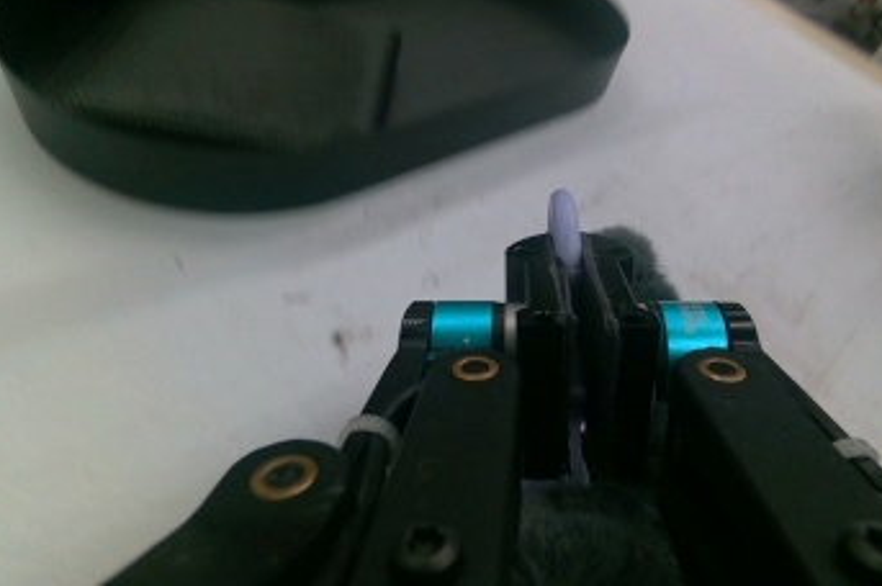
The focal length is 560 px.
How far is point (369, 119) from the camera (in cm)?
24.1
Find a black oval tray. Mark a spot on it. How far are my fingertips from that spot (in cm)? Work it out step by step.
Where the fingertips would meet: at (562, 314), depth ≈ 11.4 cm
Black oval tray: at (240, 91), depth ≈ 22.8 cm
Ahead = object depth − fingertip depth = 22.8 − 11.4 = 11.4 cm
Right of the fingertips ≈ -12.2 cm
Down from the fingertips ≈ -8.4 cm
Total distance = √(ahead² + right² + down²) = √(11.4² + (-12.2)² + (-8.4)²) = 18.7 cm
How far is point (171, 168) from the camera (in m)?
0.175
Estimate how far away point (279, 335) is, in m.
0.171
